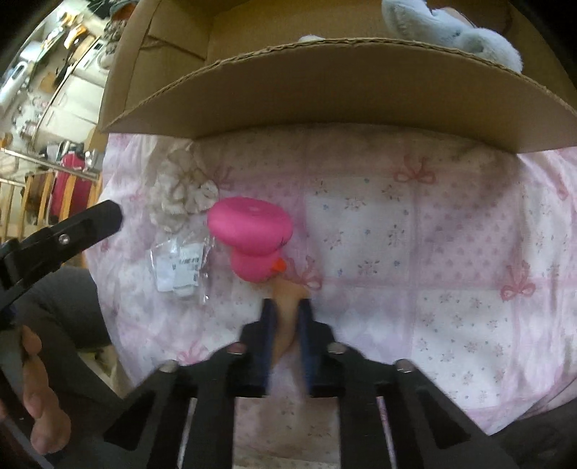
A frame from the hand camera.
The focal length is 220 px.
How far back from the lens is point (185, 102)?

Roughly 8.3 cm.

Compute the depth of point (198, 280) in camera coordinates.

Roughly 13.8 cm.

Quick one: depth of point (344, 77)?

Roughly 6.0 cm.

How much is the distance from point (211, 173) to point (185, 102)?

Roughly 7.3 cm.

